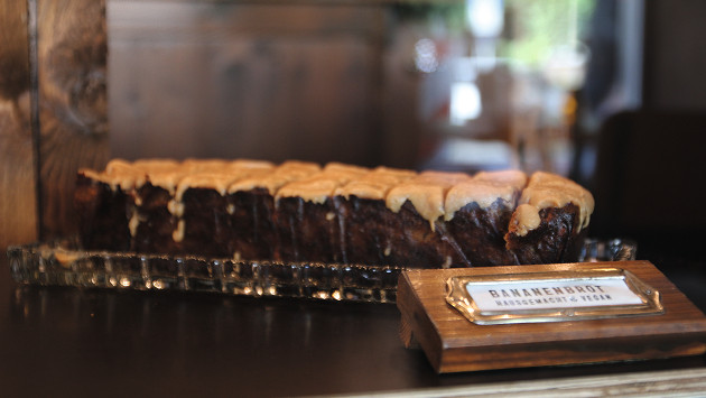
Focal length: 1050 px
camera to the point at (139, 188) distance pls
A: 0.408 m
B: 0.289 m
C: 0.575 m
C
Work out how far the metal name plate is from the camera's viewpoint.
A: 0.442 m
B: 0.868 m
A
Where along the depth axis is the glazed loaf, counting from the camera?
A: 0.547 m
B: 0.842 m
A
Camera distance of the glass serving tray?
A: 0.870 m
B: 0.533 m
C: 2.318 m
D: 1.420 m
B
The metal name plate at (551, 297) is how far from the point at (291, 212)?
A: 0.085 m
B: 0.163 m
B
